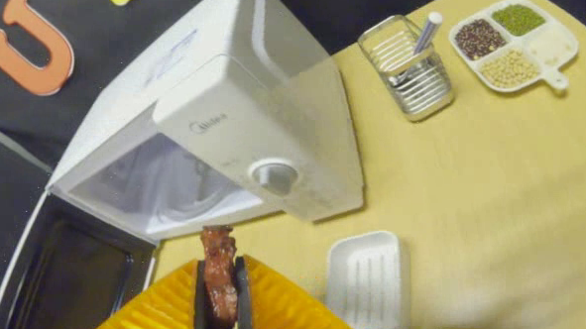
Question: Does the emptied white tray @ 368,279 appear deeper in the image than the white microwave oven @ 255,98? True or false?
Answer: True.

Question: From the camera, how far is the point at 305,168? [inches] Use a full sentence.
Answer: The range from the camera to the point at 305,168 is 11 in.

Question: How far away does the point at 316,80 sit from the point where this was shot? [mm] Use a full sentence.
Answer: The point at 316,80 appears at a camera distance of 375 mm.

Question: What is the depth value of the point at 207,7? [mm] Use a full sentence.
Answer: In camera coordinates, the point at 207,7 has a depth of 352 mm.

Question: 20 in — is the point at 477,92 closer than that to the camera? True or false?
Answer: True.

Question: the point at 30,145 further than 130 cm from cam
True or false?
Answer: False.

